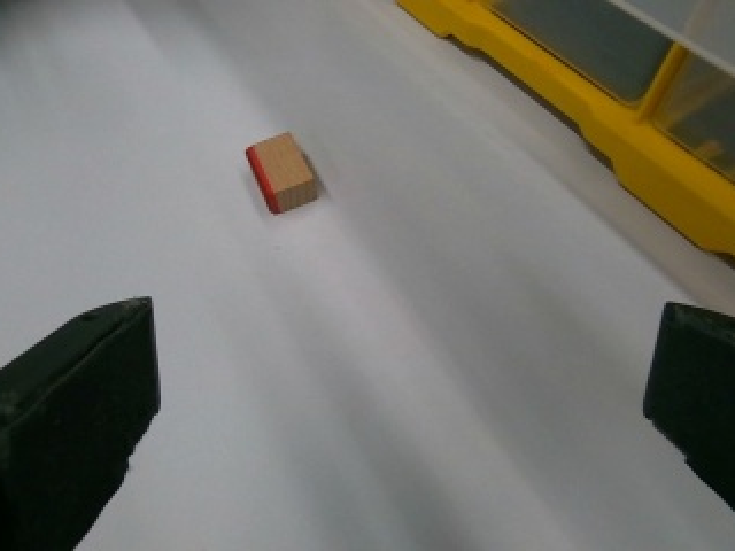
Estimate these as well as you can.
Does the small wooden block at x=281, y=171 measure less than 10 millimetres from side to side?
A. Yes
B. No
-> B
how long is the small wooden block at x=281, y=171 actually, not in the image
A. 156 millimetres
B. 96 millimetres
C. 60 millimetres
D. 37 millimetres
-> D
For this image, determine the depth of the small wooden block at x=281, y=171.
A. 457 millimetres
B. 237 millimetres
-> B
